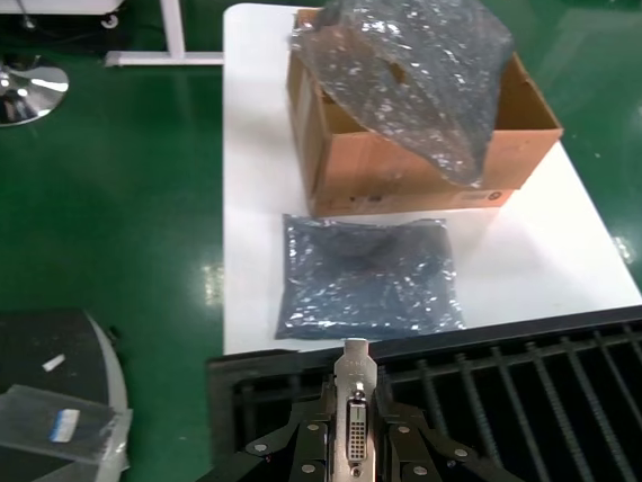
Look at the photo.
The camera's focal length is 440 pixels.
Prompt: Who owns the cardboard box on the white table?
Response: Can't tell from the photo.

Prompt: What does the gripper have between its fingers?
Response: It is holding a silver, metallic-looking connector.

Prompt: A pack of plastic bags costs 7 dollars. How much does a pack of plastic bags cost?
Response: A pack of plastic bags costs 7 dollars.

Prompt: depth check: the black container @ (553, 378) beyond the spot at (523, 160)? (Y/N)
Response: N

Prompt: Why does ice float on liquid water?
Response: Ice floats because it is less dense than liquid water.

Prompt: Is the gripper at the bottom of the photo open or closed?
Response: Mostly closed, around something.

